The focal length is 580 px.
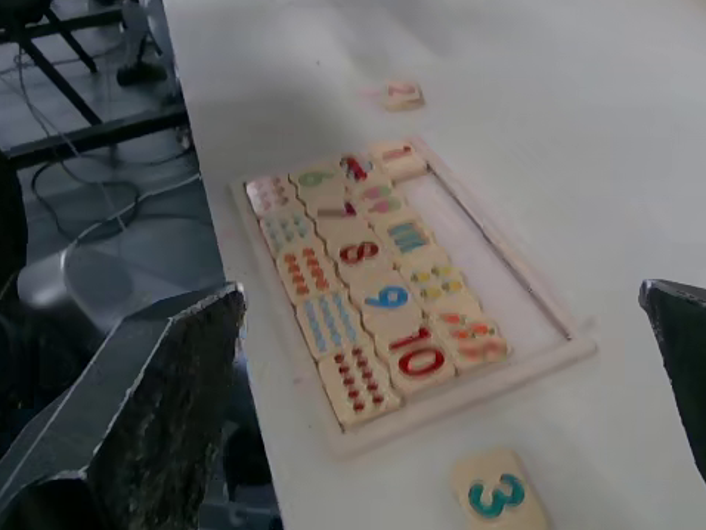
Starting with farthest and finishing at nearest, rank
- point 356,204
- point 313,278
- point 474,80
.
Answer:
1. point 474,80
2. point 356,204
3. point 313,278

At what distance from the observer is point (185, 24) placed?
562 mm

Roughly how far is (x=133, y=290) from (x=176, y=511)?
0.46 metres

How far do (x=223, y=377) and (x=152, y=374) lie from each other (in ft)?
0.07

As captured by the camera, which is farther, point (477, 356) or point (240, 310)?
point (477, 356)

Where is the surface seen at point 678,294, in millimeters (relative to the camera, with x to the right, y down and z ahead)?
(50, 5, 86)

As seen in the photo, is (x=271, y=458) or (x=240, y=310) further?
(x=271, y=458)

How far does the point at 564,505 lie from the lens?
0.690 feet

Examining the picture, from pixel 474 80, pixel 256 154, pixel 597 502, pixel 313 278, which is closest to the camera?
pixel 597 502

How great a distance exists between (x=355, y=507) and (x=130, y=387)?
0.17m

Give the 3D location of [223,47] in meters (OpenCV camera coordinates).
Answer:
(-0.114, -0.192, 0.515)

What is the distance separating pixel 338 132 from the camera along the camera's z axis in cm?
40.5

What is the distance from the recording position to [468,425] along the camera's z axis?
23.8cm

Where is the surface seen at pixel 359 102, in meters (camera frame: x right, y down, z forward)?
(0.005, -0.121, 0.429)

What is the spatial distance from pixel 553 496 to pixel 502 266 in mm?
122

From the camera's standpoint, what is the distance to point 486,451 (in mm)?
229

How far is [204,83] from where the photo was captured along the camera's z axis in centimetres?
47.3

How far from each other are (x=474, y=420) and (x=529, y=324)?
5.9 cm

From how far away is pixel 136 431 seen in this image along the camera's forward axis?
0.07m

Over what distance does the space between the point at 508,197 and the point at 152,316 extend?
0.948 ft

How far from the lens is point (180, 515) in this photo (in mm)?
76

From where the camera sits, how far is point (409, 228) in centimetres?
32.1

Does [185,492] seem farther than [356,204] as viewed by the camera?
No
